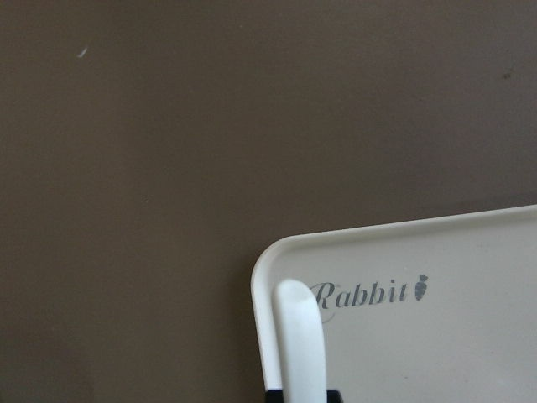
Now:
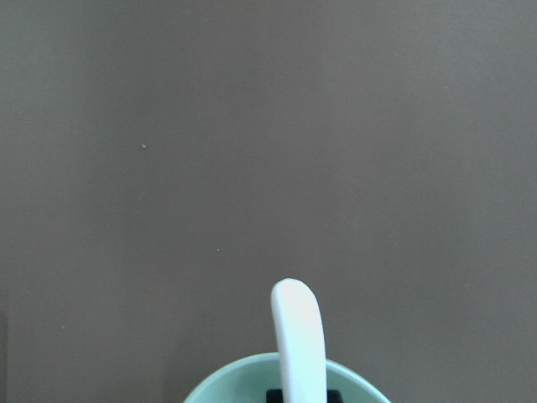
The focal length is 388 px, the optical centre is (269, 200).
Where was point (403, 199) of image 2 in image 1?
[12, 265]
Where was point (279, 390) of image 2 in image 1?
on the gripper
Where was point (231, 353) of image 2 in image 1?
out of view
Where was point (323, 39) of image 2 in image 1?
out of view
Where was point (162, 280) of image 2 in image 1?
out of view
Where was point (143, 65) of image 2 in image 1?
out of view
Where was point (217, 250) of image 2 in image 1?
out of view
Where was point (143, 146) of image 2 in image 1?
out of view
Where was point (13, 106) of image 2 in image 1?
out of view
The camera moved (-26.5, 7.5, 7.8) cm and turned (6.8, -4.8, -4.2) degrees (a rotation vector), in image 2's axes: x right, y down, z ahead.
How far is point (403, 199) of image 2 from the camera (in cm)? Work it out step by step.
In image 1: (12, 265)
Lens distortion: small
Without the rotation = (12, 265) rotated by (-6.8, 4.8, 4.2) degrees = (46, 291)
Disparity in x = 46 - 403 = -357 px
Pixels from centre = 46 - 269 = -223 px
Depth = (focal length * move right - pixels from centre * move ahead) / disparity = (388 * (-26.5) - (-223) * 7.8) / (-357) = (-10282 - (-1739.4)) / (-357) = -8542.6 / (-357) = 23.9 cm
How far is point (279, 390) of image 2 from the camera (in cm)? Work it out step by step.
In image 1: it moves with the camera, so can't triangulate
Estimated depth ≈ 14.4 cm
